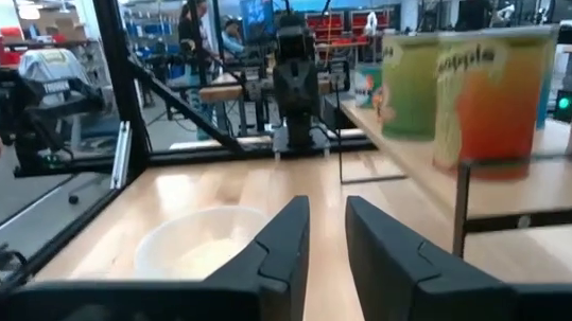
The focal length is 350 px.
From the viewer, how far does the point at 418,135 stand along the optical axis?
0.33 m

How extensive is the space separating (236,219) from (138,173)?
0.39 metres

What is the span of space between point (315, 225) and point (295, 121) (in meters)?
0.31

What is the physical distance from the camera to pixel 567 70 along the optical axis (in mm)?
2987

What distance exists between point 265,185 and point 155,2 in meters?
3.91

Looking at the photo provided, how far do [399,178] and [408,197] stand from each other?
8.2 centimetres

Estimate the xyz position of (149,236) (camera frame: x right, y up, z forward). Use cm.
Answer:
(-15.8, -8.8, 40.2)

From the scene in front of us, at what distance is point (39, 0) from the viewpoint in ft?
12.43

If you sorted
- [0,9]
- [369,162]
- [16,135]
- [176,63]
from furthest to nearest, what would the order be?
1. [0,9]
2. [176,63]
3. [16,135]
4. [369,162]

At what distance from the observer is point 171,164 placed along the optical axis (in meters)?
0.78

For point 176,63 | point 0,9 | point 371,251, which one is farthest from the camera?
point 0,9

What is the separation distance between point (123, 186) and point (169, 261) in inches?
13.44

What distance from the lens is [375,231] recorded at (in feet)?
0.26

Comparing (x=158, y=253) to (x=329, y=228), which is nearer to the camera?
(x=158, y=253)

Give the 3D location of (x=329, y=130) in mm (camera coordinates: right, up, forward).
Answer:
(102, 69, 797)

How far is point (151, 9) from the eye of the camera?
3.82 m

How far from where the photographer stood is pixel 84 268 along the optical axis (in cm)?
43.1

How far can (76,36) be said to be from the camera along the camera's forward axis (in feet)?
13.04

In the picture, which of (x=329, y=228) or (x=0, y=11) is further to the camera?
(x=0, y=11)

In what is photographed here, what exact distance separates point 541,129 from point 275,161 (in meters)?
0.51

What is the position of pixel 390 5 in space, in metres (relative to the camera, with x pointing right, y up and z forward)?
(1.247, 1.855, 4.042)

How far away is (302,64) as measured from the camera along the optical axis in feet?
1.91

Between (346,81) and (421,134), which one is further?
(346,81)
